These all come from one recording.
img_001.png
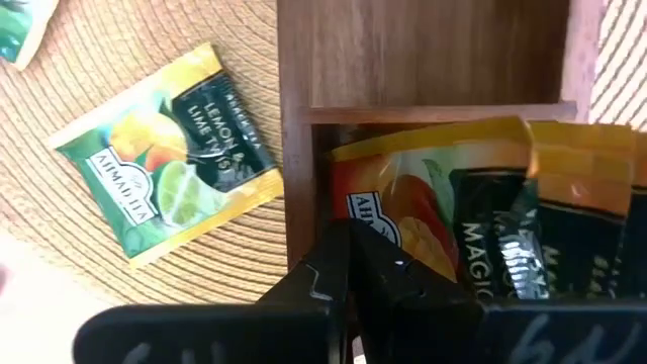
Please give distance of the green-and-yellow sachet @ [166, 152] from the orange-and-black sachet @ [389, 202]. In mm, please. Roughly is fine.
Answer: About 93 millimetres.
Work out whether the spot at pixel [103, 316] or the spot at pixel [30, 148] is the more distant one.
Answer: The spot at pixel [30, 148] is the more distant one.
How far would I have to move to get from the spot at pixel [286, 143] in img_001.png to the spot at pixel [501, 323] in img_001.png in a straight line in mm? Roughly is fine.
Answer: It comes to 80 millimetres.
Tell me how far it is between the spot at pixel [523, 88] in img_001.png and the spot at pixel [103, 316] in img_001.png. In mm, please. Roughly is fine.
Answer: 134 millimetres or so.
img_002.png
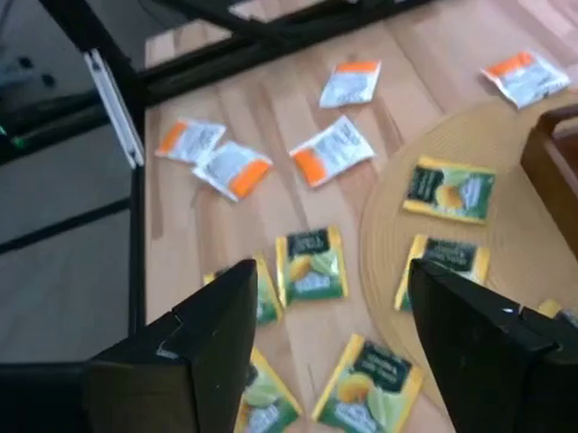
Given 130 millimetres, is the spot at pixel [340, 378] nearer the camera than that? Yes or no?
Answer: No.
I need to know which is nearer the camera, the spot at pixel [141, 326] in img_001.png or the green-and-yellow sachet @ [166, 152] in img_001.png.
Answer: That's the spot at pixel [141, 326] in img_001.png.
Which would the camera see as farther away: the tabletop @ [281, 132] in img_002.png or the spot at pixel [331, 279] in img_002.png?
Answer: The tabletop @ [281, 132] in img_002.png is further away.
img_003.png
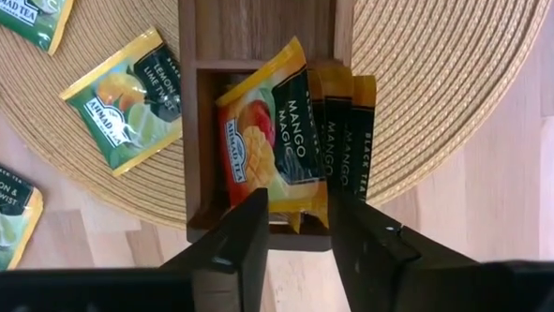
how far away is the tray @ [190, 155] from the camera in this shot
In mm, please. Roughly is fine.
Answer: I'd say 142 millimetres.
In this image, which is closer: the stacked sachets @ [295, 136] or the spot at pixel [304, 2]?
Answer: The stacked sachets @ [295, 136] sit closer.
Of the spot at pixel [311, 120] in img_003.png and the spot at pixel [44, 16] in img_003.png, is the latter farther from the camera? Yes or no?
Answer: Yes.
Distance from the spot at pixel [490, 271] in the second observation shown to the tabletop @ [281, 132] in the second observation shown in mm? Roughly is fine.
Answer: Roughly 285 millimetres.
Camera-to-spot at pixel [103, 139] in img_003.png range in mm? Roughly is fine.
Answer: It's 197 millimetres away.
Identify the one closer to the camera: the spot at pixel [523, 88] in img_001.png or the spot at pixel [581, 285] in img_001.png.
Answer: The spot at pixel [581, 285] in img_001.png sits closer.
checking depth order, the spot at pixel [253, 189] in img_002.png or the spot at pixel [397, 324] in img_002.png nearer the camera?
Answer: I'd say the spot at pixel [397, 324] in img_002.png.
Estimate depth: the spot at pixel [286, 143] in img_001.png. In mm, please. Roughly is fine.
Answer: Close to 104 millimetres.
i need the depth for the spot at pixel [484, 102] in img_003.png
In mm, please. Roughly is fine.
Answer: About 179 millimetres.
